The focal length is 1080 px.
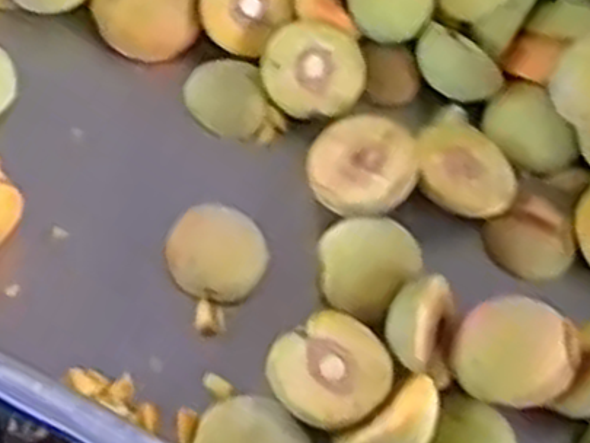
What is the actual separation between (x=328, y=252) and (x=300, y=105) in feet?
0.314

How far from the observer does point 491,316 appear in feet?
1.819

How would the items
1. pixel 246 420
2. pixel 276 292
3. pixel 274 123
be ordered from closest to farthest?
pixel 246 420
pixel 276 292
pixel 274 123

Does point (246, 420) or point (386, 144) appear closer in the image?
point (246, 420)

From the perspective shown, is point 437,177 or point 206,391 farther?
point 437,177

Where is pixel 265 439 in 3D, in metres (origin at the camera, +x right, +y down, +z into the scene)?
(-0.014, 0.104, 0.515)

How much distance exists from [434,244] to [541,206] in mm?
66

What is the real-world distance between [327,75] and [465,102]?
0.311 feet

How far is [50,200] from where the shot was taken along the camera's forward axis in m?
0.594

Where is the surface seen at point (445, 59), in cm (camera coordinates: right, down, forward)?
(9.1, -9.9, 65.9)

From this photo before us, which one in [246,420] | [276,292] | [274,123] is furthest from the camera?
[274,123]

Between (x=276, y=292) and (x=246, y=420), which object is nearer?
(x=246, y=420)

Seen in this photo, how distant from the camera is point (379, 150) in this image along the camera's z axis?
0.610 m

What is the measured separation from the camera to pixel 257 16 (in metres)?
0.652

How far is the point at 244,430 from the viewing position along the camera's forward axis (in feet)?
1.701

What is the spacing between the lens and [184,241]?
583 millimetres

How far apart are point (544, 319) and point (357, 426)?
113 mm

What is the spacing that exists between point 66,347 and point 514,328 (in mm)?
233

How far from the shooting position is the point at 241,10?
0.651 meters

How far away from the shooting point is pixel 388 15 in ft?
2.191

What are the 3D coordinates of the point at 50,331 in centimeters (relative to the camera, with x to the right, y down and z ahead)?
(-13.0, 5.9, 56.8)

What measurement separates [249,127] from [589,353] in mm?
229

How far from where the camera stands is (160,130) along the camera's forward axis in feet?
2.042
